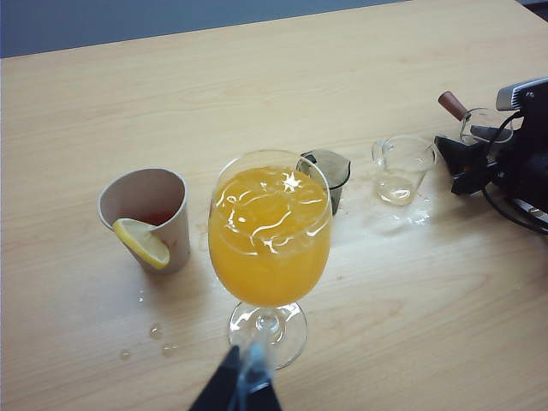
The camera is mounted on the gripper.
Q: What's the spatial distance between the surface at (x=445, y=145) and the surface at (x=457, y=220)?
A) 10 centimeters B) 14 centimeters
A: A)
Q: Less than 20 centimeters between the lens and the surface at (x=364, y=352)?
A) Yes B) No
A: B)
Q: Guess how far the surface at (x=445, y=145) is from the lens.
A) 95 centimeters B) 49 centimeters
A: B)
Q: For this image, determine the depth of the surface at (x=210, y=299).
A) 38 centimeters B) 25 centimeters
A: A)
